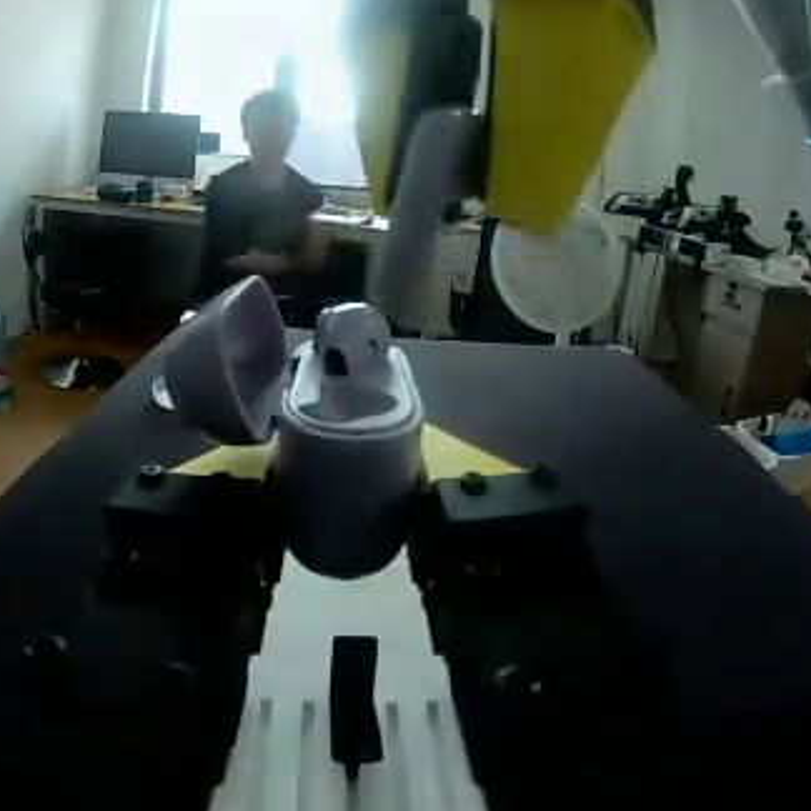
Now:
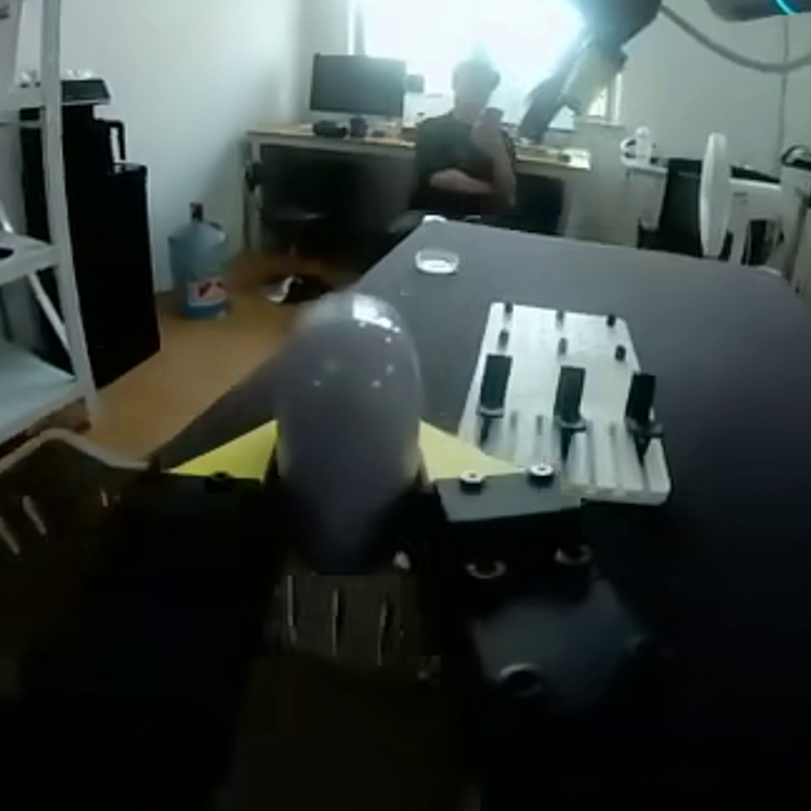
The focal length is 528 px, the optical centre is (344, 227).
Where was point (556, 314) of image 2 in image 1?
hidden
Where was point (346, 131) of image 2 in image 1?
[132, 196]
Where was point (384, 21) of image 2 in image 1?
[184, 73]
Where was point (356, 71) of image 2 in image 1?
[149, 129]
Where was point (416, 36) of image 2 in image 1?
[215, 89]
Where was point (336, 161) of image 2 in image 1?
[124, 228]
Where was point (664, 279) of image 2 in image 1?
[494, 387]
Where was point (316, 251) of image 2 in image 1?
[104, 328]
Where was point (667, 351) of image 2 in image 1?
hidden
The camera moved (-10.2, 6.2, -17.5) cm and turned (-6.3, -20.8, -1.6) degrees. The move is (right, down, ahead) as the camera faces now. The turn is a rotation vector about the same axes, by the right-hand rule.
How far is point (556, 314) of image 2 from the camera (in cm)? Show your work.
Same point in image 1: hidden, so can't triangulate
Depth by eye ≈ 55.5 cm
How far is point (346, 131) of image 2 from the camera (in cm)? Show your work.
Same point in image 1: (132, 196)
Lens distortion: too large to triangulate
Depth by eye ≈ 263.5 cm
